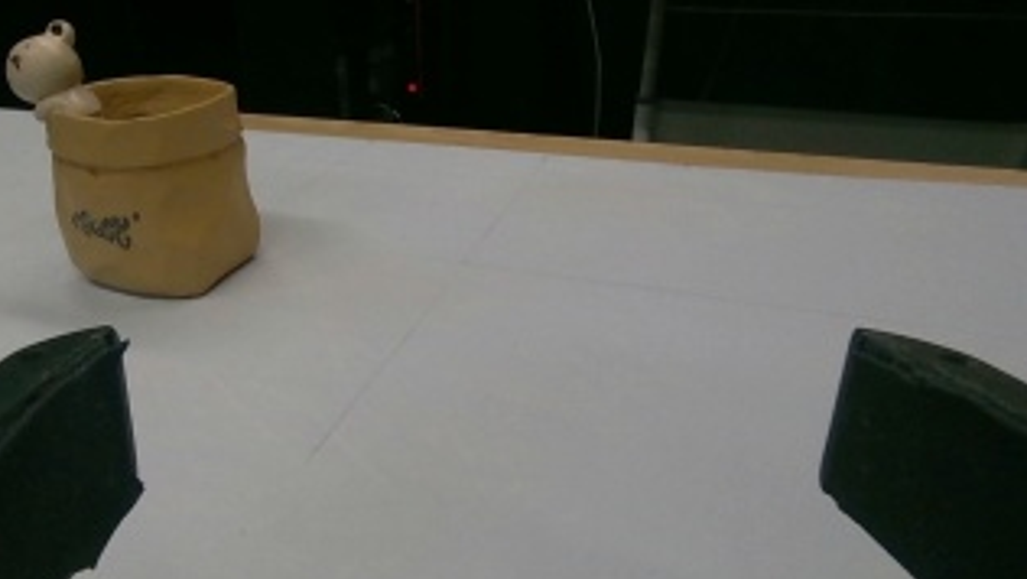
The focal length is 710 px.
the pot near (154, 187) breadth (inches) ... 3.0
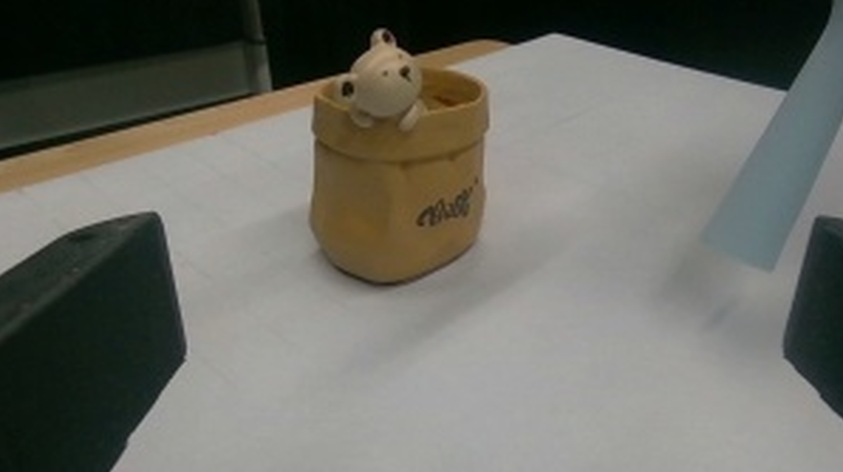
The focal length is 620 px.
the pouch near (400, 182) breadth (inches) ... 2.9
